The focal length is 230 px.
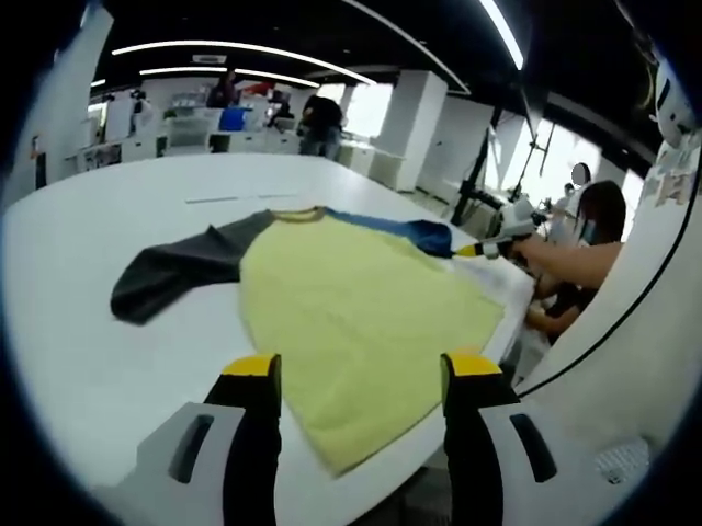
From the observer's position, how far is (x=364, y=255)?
1.304ft

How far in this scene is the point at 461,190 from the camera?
2.799 feet

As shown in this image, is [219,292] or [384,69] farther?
[384,69]

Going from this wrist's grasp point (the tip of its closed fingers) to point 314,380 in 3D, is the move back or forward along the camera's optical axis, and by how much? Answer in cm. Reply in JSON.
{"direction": "forward", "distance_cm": 6.3}

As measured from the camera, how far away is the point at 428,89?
3350 mm

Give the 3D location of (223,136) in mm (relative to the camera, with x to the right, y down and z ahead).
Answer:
(-1363, -1226, 1791)

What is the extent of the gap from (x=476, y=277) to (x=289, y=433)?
44.3 cm

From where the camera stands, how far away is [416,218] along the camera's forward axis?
67.4 centimetres

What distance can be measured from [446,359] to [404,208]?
0.668 meters

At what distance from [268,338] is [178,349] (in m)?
0.097

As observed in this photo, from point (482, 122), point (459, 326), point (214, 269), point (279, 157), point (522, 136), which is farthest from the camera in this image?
point (482, 122)

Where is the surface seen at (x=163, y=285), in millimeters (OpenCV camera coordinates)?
(-224, 30, 195)

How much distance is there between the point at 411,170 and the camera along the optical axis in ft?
14.154

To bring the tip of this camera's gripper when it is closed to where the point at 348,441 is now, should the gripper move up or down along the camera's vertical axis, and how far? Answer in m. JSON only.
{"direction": "down", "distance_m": 0.095}

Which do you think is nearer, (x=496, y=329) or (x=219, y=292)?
(x=219, y=292)

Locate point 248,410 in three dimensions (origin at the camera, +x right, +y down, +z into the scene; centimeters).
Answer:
(-3.9, 5.2, 6.1)

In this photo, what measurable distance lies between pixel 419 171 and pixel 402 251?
456.6 centimetres

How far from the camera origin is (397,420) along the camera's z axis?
0.171m

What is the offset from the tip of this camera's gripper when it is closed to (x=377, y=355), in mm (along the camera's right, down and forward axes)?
(21, 51, 108)

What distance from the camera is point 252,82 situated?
4.424 meters

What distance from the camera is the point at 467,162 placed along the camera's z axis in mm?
4150

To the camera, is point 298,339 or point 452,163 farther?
point 452,163

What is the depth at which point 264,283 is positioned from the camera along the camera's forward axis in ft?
0.895

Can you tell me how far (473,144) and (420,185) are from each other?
1560mm

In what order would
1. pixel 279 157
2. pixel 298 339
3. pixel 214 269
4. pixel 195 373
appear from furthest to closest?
1. pixel 279 157
2. pixel 214 269
3. pixel 298 339
4. pixel 195 373

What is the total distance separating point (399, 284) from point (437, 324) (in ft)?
0.291

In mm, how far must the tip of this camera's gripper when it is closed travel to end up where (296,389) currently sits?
97
